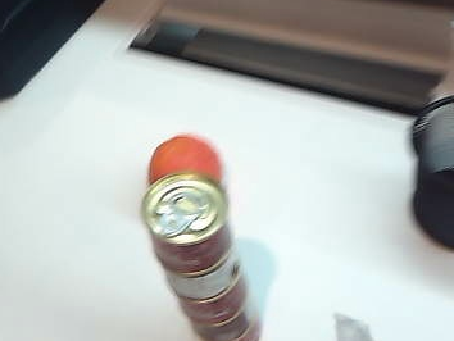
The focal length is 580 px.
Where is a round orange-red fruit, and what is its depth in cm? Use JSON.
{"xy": [186, 151], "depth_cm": 53.3}
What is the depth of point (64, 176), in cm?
64.6
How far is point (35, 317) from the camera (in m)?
0.54
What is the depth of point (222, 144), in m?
0.61
